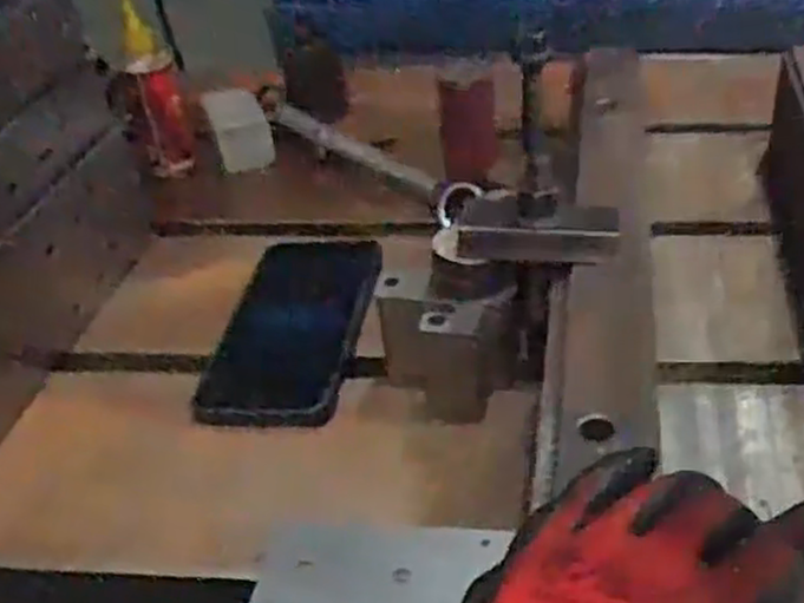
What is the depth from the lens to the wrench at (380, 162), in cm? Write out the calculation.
Opposite edges: (256, 94), (471, 199)
Physical span across the line of sight ~ 18.5 cm
Span in pixels = sqrt((471 - 256)**2 + (199 - 94)**2) = 239 px
Focal length ~ 910 px
Distance = focal length * physical span / span in pixels = 910 * 18.5 / 239 = 70.4 cm
